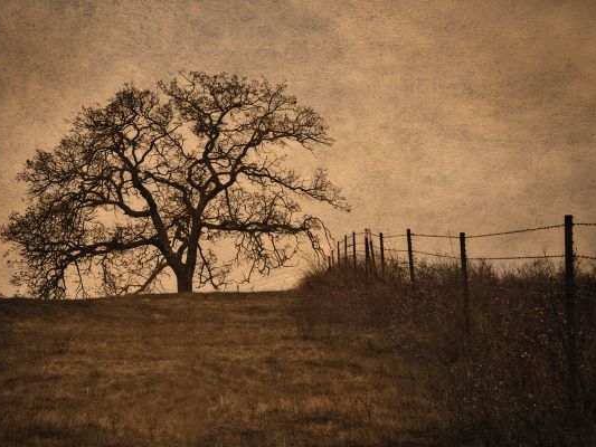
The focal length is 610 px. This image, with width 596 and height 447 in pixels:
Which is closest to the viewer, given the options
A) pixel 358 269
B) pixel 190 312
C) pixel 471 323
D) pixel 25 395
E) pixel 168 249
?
pixel 25 395

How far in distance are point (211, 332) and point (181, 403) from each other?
504cm

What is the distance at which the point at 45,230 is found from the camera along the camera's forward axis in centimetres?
2043

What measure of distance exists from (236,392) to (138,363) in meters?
2.41

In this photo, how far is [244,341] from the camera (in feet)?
37.0

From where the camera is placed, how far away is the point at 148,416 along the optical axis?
6.79 m

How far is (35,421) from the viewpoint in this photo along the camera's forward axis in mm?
6485

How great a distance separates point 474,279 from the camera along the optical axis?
13.0 metres

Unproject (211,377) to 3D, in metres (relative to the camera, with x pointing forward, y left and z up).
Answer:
(8.55, 1.21, -2.16)

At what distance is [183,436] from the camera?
20.0 feet

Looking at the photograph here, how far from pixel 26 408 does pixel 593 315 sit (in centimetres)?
750

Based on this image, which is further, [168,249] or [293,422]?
[168,249]

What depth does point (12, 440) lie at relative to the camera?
5.89 meters

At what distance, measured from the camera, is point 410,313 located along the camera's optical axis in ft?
36.9

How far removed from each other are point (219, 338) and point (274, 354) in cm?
198

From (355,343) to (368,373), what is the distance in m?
1.95

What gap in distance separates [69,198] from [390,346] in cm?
1471

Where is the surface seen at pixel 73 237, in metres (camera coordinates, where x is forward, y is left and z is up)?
(20.94, 7.75, -0.48)

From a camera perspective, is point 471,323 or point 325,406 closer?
point 325,406

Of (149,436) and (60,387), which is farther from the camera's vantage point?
(60,387)

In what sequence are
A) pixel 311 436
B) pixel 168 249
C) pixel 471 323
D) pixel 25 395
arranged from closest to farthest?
pixel 311 436 < pixel 25 395 < pixel 471 323 < pixel 168 249

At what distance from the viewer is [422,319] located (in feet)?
35.1

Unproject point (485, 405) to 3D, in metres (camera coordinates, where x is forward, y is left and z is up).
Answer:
(6.01, -1.84, -1.78)
